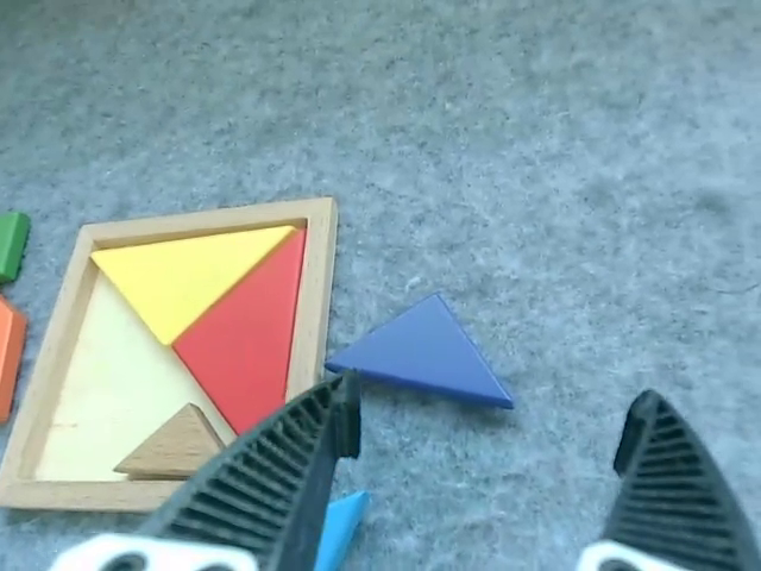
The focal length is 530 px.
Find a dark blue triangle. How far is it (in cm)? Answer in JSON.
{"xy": [422, 350], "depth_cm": 17.9}
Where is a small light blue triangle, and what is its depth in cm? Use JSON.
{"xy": [339, 524], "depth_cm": 16.1}
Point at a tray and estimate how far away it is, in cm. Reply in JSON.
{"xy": [203, 217], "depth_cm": 22.9}
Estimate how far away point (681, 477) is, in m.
0.091
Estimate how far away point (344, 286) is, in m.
0.209
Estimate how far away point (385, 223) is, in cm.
21.8
